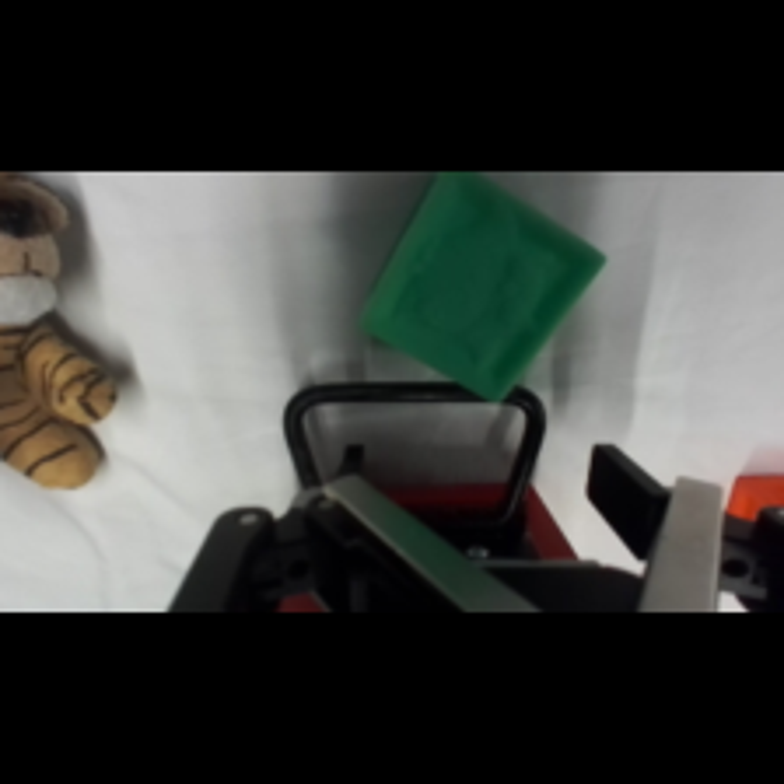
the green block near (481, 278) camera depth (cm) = 14.0
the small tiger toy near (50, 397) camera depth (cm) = 16.4
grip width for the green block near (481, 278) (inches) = 2.3
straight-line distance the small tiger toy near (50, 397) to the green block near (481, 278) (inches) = 6.6
